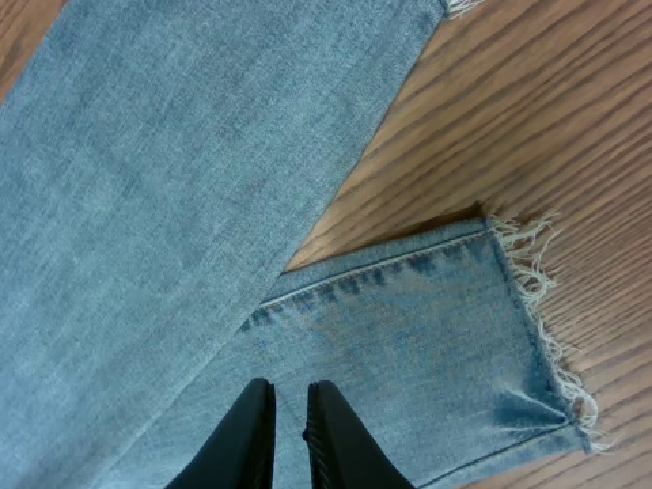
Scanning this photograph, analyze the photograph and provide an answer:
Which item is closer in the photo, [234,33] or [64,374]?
[234,33]

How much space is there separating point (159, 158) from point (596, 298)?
0.210 meters

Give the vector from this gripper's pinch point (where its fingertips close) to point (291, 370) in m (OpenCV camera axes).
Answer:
(-0.011, 0.032, 0.138)

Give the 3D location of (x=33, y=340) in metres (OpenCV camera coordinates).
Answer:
(-0.172, 0.056, 0.243)

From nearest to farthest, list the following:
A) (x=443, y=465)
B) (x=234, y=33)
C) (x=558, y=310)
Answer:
(x=234, y=33) < (x=558, y=310) < (x=443, y=465)

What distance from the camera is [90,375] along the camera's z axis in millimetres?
246

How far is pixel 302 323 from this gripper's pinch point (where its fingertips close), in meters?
0.128

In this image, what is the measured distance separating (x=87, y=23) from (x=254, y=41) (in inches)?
3.06

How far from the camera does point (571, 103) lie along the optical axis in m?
0.183

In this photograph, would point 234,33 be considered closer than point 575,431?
Yes

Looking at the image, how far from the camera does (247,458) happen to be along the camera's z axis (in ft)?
0.202

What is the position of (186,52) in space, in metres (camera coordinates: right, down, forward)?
(-0.061, -0.085, 0.188)

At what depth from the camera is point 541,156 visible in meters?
0.190

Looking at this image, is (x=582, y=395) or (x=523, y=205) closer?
(x=523, y=205)

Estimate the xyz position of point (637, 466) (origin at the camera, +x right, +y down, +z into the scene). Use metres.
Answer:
(0.153, 0.109, 0.229)

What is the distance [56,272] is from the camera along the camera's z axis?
0.747ft

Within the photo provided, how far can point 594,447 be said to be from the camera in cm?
22.9

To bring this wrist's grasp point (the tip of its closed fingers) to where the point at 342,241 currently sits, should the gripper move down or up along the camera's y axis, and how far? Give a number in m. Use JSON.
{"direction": "up", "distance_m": 0.036}

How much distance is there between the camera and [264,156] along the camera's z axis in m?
0.200

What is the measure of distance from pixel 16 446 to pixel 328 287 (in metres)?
0.238

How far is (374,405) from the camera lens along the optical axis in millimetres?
235

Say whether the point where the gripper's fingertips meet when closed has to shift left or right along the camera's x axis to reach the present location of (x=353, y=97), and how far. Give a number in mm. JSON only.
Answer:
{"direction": "right", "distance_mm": 20}

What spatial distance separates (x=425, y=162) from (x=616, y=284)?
0.327ft

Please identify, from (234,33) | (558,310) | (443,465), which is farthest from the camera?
(443,465)

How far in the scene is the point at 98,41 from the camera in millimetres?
190

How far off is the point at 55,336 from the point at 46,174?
0.310ft

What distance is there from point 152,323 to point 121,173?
0.269 ft
